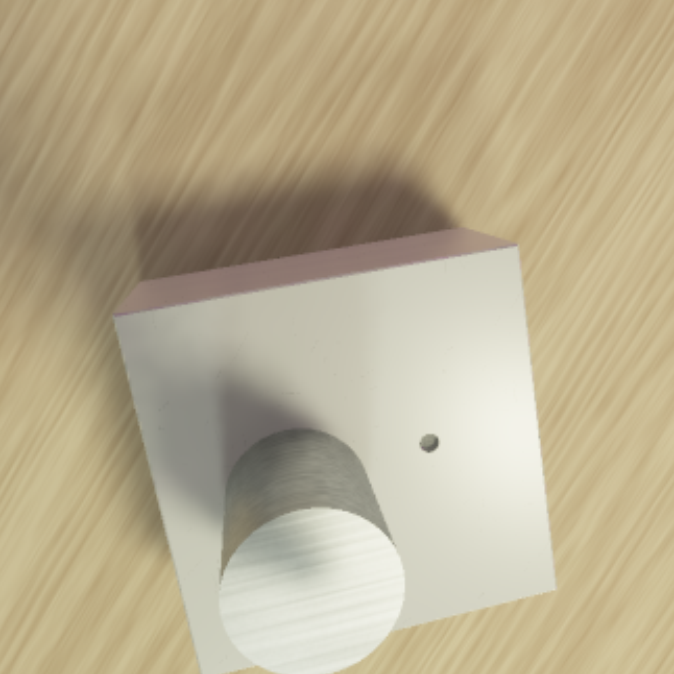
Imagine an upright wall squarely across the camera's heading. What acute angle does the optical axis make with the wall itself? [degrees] About 14 deg
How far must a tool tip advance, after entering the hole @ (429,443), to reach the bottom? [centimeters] About 0.4 cm
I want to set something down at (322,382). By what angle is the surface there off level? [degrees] About 0 deg
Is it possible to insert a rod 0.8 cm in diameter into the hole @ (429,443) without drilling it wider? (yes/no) No
